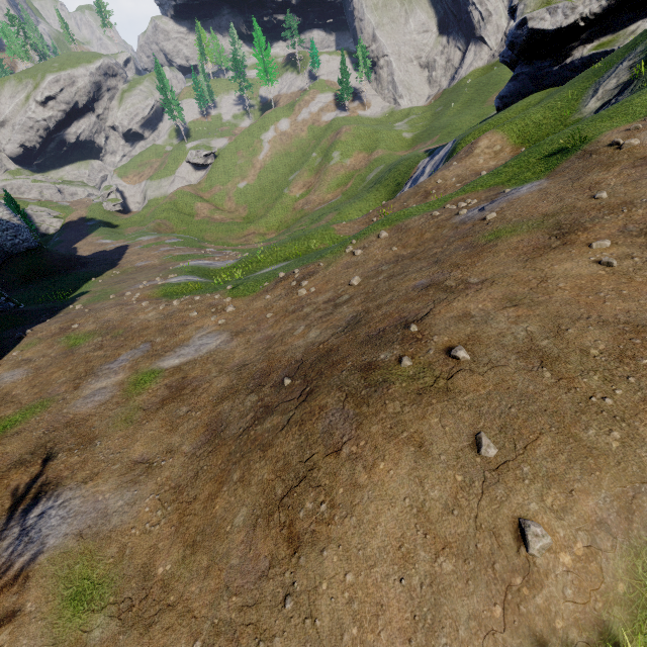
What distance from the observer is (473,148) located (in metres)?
19.2

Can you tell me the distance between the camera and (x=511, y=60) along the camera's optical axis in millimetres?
26125

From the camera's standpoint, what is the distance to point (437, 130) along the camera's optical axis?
5138 cm

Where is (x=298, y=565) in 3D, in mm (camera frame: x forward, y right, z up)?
(3615, -277, -2706)

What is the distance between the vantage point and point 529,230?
6895 mm

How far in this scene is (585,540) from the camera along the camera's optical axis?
8.93 ft

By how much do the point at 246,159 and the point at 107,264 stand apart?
48730 millimetres

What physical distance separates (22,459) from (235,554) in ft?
19.7

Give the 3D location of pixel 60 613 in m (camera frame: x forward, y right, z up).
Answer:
(4.34, -3.53, -3.88)

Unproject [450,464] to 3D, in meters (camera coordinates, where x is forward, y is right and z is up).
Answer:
(3.35, 1.31, -1.46)

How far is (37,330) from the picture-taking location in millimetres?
13273

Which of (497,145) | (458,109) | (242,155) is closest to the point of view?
(497,145)

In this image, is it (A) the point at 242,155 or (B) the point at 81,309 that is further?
(A) the point at 242,155

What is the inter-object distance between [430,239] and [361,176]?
49011mm

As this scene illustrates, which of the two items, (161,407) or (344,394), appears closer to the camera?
(344,394)

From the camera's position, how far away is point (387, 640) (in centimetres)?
295

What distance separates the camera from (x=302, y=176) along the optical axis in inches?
2410

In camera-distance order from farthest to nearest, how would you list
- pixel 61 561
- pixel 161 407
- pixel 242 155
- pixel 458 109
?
pixel 242 155, pixel 458 109, pixel 161 407, pixel 61 561

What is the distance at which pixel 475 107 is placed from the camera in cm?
5003

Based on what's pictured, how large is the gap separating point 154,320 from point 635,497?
42.4ft

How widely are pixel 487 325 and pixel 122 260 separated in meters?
35.1

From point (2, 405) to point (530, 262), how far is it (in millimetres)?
13269

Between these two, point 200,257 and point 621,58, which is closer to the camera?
point 621,58
